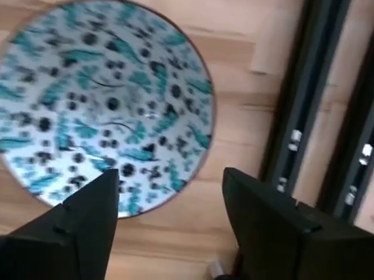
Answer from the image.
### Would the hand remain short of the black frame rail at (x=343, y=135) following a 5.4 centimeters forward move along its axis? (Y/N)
Y

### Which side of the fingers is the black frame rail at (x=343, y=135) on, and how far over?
Right by 14.2 centimeters

